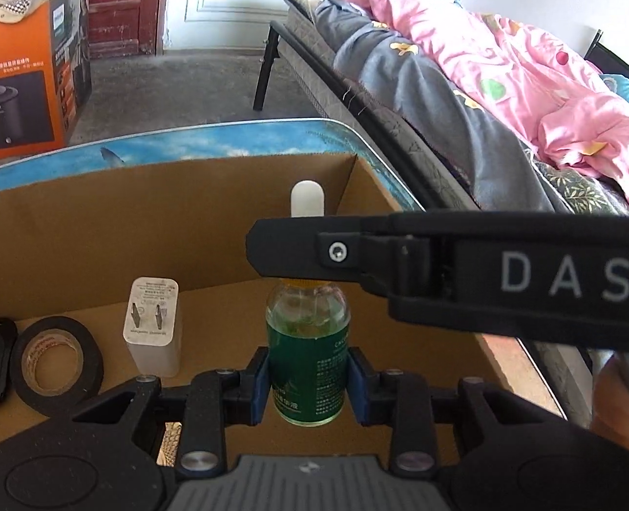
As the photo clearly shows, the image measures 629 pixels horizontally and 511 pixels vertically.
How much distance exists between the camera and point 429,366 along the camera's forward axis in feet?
0.56

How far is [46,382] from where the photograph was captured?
6.70 inches

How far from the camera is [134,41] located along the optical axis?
1433mm

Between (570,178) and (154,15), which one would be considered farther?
(154,15)

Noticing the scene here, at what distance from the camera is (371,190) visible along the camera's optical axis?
7.83 inches

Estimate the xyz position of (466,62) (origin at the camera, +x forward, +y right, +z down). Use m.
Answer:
(0.600, 0.299, -0.381)

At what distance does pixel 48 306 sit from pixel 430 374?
9.61 inches

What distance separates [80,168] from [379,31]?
2.050ft

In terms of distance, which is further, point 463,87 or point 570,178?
point 463,87

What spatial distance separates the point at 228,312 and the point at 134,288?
0.255 feet

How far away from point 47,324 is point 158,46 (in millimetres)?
1836

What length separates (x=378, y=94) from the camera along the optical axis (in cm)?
57.5

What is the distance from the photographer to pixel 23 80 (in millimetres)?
730

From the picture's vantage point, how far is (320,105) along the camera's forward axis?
90.2 cm

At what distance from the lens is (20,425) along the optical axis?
0.15 m

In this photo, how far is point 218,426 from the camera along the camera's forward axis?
7.1 centimetres

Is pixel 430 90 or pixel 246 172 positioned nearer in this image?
pixel 246 172

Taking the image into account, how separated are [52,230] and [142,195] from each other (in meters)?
0.06

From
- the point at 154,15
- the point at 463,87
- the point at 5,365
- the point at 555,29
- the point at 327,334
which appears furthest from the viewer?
the point at 555,29

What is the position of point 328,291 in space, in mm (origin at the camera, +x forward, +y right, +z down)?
(116, 4, 11)

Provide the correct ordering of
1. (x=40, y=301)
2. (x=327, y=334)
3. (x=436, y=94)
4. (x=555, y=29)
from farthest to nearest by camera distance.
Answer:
(x=555, y=29) → (x=436, y=94) → (x=40, y=301) → (x=327, y=334)

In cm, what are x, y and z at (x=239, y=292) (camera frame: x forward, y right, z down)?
(25.7, -5.4, 2.6)

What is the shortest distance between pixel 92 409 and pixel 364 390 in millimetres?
77
